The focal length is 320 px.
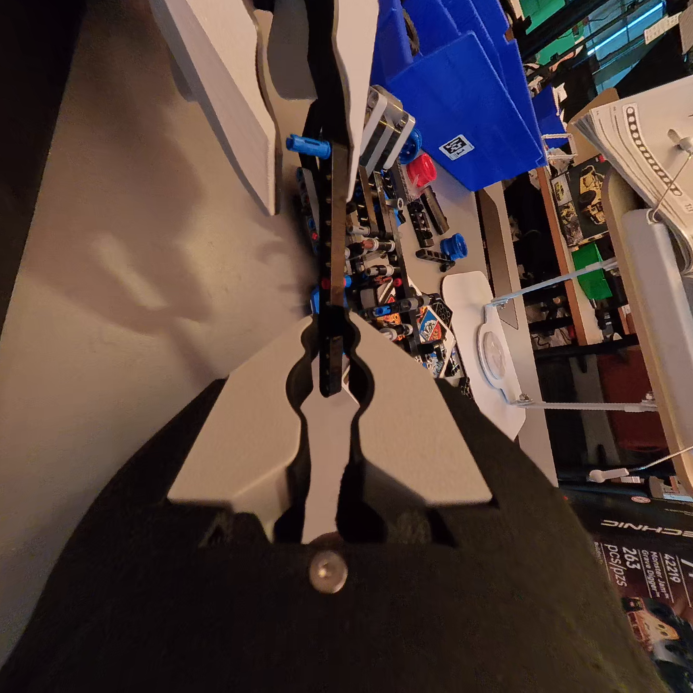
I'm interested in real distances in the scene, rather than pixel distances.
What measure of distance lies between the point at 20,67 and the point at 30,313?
8.9 centimetres

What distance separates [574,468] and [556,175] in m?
1.560

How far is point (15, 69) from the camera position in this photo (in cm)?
11.0

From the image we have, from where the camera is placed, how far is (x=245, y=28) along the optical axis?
0.092 meters

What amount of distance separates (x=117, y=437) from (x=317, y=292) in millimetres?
128

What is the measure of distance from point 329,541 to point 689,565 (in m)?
0.224

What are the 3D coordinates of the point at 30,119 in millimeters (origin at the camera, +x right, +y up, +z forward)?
(-116, 83, 113)

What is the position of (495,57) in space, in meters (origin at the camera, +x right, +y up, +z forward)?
(0.227, 0.445, 0.511)

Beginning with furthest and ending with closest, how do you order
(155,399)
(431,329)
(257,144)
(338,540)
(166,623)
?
(431,329) → (338,540) → (155,399) → (257,144) → (166,623)

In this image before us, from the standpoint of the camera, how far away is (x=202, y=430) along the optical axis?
7.6 centimetres

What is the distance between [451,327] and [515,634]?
0.345 metres

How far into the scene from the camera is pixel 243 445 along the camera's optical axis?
0.239ft

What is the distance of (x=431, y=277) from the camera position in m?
0.364

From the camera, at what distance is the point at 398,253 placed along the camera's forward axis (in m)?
0.217

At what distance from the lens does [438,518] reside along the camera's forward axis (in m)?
0.062

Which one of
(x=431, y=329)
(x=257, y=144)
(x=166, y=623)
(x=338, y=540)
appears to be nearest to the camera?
(x=166, y=623)

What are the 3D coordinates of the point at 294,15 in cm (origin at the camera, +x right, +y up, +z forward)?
(-2.0, 12.7, 12.3)

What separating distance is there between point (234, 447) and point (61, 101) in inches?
6.49

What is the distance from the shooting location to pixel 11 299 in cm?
10.9

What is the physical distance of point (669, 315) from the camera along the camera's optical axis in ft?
0.933

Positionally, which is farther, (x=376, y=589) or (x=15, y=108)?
(x=15, y=108)

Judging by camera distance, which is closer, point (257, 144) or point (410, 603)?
point (410, 603)

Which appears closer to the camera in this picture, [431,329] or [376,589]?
[376,589]
